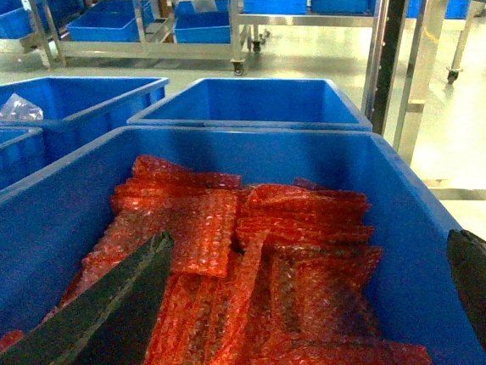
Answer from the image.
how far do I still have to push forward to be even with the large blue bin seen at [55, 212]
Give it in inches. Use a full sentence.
Depth-wise, along the approach, the large blue bin seen at [55, 212] lies in front of the fingers by 6.6 inches.
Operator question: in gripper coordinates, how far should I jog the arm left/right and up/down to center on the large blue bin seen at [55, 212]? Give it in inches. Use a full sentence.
Aligning the claw with the large blue bin seen at [55, 212] in the gripper frame takes 8.4 inches to the left and 4.7 inches down.
